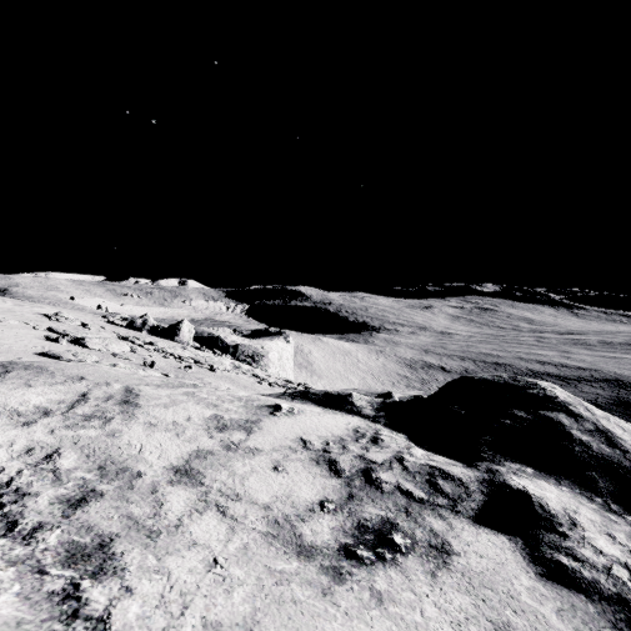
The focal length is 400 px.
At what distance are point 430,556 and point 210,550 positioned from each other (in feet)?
9.08

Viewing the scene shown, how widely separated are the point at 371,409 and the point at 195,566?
7.23m

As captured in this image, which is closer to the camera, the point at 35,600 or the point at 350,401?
the point at 35,600

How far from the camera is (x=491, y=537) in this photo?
18.8 ft

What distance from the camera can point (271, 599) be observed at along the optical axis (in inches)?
157

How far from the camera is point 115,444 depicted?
21.1 feet

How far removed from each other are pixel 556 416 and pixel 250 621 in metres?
8.32

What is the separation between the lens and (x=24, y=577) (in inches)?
142

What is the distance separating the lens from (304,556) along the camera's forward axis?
4788 mm

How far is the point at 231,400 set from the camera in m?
9.72

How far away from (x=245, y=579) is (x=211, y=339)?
45.8 m

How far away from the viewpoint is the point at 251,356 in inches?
1915

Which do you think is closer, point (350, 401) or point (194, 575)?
point (194, 575)

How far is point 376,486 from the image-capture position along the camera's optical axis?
21.2 feet

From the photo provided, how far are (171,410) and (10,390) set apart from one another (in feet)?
9.69

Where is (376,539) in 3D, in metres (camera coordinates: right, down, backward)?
(0.82, 2.97, -5.29)

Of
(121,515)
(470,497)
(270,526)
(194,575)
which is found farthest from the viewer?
(470,497)

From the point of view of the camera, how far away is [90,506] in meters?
4.82

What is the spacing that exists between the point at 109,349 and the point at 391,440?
17.4 metres

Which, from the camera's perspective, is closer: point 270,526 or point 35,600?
point 35,600

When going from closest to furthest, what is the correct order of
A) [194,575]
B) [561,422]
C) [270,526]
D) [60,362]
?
[194,575] → [270,526] → [561,422] → [60,362]

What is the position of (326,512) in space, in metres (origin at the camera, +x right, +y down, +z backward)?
(0.17, 2.82, -5.69)

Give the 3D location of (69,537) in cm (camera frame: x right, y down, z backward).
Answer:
(-256, 234, -426)
